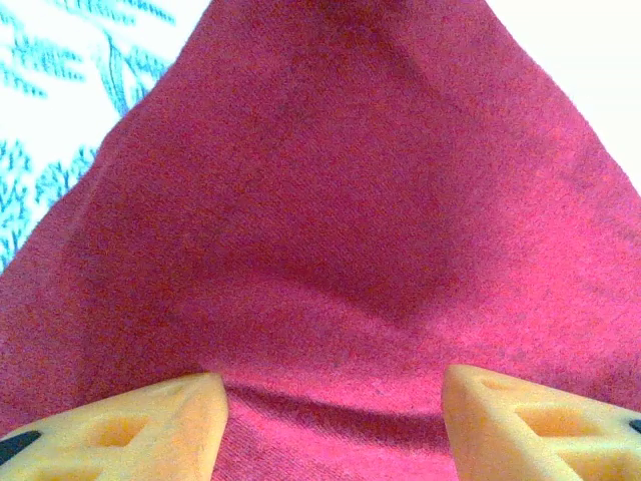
Q: Find the distance between the surface at (x=182, y=132) and the camera. Reply in plain English.
A: 8.3 centimetres, roughly.
Q: Please determine whether the surface at (x=467, y=313) is closer to the camera than the surface at (x=603, y=423). True or false?
A: false
Q: Estimate the true distance between the surface at (x=518, y=220) and the surface at (x=588, y=124). Reply in plain English.
A: Estimated: 3.7 centimetres.
Q: What's the distance from my viewpoint to the surface at (x=475, y=347)? Reply in plain English.
A: I'd estimate 10.6 centimetres.
